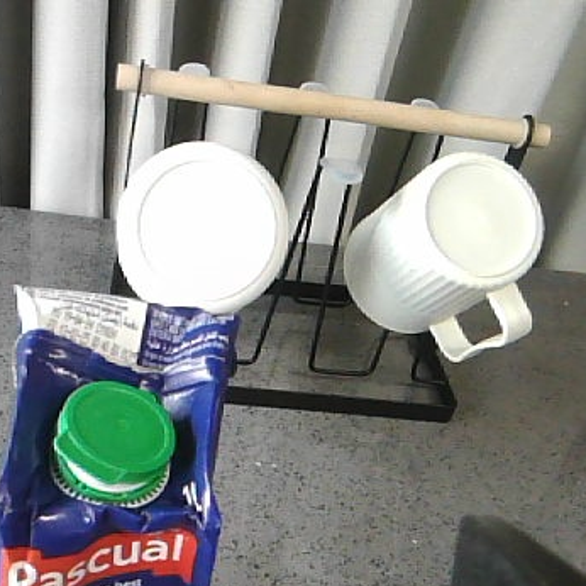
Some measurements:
Operator: Would you mind estimating how wide the cup seen at (449,244) is? [millimeters]
Robot: 112
Operator: Teleop here, how wide is the round green cap so I can set the jaws? [millimeters]
Robot: 29
